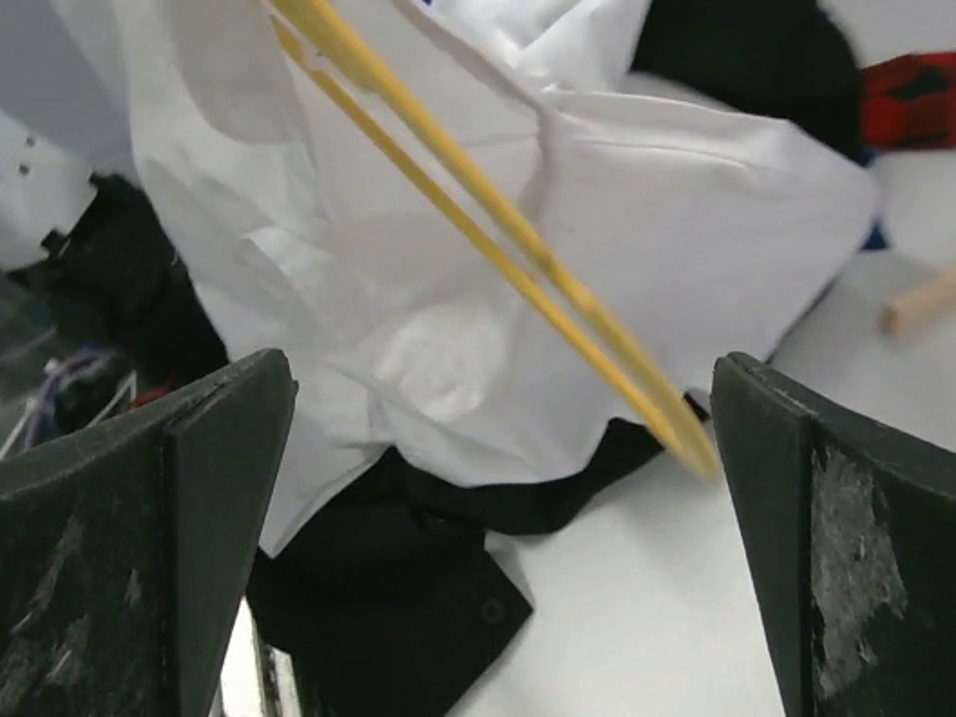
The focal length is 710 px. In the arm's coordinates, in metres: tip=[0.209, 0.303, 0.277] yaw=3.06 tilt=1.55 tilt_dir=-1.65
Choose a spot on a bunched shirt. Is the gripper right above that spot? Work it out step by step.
Bunched shirt: pixel (696, 229)
Spot straight below the gripper: (630, 637)
Offset right in the image ≈ 0.056 m
Offset up in the image ≈ 0.148 m
Image right, in the arm's axes = (cos(yaw), sin(yaw)) = (cos(3.06), sin(3.06)) = (-0.997, 0.082)
Image up, in the arm's axes = (-sin(yaw), cos(yaw)) = (-0.082, -0.997)
Move = offset right × image right + offset up × image up = 0.056 × (-0.997, 0.082) + 0.148 × (-0.082, -0.997) = (-0.068, -0.143) m
Goal = tip + move = (0.209, 0.303) + (-0.068, -0.143) = (0.141, 0.160) m
Distance to move = √((-0.068)² + (-0.143)²) = 0.158 m
Lined up (within 0.02 m)? 0.158 ≥ 0.02, so no
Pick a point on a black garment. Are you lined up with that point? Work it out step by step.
Black garment: pixel (750, 20)
Spot straight below the gripper: (630, 637)
Offset right in the image ≈ 0.110 m
Offset up in the image ≈ 0.291 m
Image right, in the arm's axes = (cos(yaw), sin(yaw)) = (cos(3.06), sin(3.06)) = (-0.997, 0.082)
Image up, in the arm's axes = (-sin(yaw), cos(yaw)) = (-0.082, -0.997)
Move = offset right × image right + offset up × image up = 0.110 × (-0.997, 0.082) + 0.291 × (-0.082, -0.997) = (-0.134, -0.281) m
Goal = tip + move = (0.209, 0.303) + (-0.134, -0.281) = (0.075, 0.022) m
Distance to move = √((-0.134)² + (-0.281)²) = 0.311 m
Lined up (within 0.02 m)? 0.311 ≥ 0.02, so no
